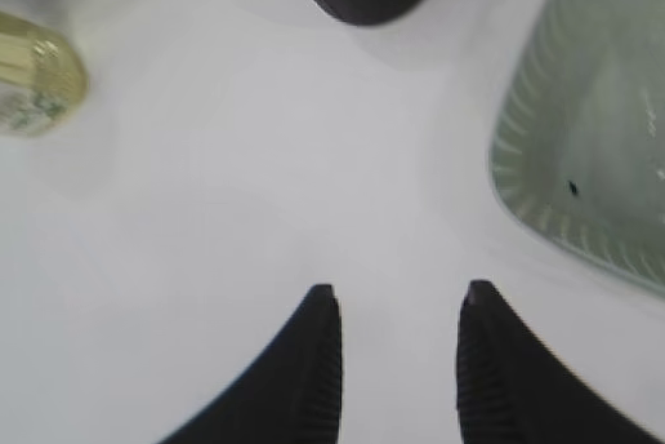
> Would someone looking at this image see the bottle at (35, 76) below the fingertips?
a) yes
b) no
b)
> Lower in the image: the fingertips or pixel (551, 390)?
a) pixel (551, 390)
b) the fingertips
a)
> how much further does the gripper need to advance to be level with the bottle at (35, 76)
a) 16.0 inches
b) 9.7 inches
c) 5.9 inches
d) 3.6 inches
b)
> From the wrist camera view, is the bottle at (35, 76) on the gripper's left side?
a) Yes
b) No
a)
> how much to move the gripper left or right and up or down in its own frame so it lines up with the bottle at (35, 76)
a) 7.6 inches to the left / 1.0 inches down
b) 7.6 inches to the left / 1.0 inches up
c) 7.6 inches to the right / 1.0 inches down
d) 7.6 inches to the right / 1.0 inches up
a)
